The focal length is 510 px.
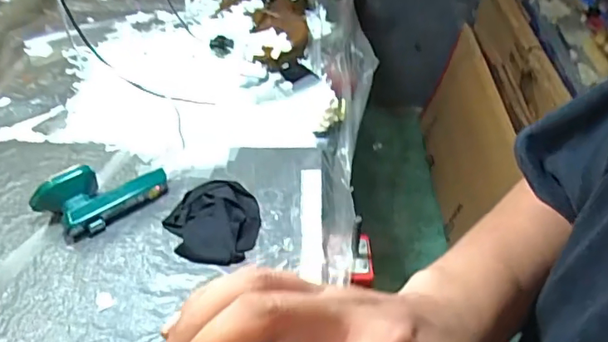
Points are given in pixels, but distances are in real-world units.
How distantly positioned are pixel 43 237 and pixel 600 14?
151.6 cm

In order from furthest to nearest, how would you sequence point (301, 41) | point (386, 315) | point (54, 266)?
1. point (301, 41)
2. point (54, 266)
3. point (386, 315)

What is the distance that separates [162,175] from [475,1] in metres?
1.55

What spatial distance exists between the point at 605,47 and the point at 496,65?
48.8 cm

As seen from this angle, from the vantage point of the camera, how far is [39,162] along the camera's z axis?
2.852ft

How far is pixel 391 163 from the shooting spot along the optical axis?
2118mm

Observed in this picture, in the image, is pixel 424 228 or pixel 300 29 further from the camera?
pixel 424 228

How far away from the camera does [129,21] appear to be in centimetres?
119.3

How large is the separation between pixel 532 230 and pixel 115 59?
3.088 feet

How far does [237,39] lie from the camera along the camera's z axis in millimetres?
1022

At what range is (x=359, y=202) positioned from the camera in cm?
196.1

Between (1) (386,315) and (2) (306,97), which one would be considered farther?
(2) (306,97)

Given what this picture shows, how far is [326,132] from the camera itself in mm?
941

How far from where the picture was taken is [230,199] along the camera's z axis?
774 millimetres

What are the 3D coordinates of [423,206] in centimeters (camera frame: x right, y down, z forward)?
(45.7, 13.5, 196.7)

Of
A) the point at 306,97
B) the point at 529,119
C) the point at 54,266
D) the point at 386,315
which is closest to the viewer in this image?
the point at 386,315

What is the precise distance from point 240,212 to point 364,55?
46.4cm

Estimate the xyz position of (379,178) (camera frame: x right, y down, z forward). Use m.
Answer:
(0.301, 0.028, 2.054)

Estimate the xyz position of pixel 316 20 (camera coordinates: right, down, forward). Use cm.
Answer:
(2.9, -34.3, 116.5)

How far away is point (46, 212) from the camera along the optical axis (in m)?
0.78

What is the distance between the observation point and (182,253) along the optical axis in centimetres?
73.0

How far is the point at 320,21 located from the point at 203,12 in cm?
32.0
